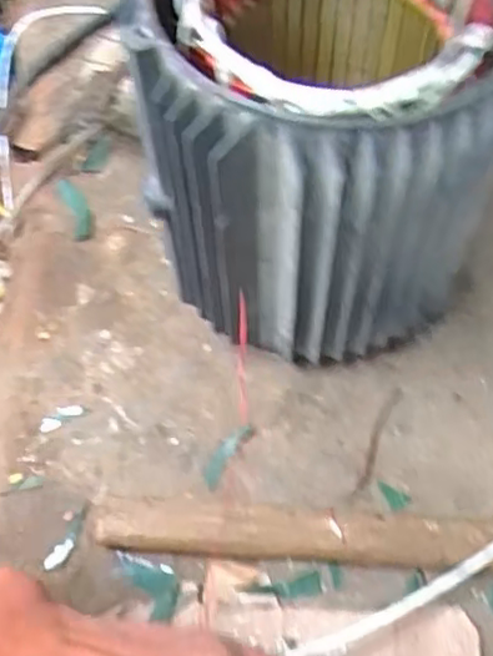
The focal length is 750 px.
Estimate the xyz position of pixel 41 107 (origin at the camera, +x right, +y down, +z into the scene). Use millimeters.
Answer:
(-211, -228, 783)

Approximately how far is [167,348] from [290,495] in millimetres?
155

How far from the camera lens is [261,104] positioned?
387mm

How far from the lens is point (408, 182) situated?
0.40m

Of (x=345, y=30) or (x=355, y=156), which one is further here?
(x=345, y=30)

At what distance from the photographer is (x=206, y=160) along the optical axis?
0.41 metres

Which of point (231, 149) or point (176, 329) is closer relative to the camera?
point (231, 149)

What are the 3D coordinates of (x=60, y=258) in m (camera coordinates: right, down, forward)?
(-0.168, -0.063, 0.684)

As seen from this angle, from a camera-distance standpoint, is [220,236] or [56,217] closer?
[220,236]

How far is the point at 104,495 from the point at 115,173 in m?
0.32

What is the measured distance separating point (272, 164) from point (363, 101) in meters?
0.06

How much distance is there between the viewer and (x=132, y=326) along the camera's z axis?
630mm

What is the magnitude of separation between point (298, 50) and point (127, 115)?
236 millimetres

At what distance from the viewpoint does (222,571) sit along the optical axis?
0.53 m

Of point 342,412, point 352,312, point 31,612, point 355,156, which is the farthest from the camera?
point 342,412

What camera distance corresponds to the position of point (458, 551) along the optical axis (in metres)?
0.51

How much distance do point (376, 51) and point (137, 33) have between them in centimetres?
20.2

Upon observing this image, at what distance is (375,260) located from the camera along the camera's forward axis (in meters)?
0.46

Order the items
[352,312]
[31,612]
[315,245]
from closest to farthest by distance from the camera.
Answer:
[31,612], [315,245], [352,312]

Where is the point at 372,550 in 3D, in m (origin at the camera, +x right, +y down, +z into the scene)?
(0.088, 0.155, 0.518)

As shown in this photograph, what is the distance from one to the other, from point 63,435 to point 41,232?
21.9 centimetres

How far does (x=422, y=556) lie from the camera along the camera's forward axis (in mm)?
517

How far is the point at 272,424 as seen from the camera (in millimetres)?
582
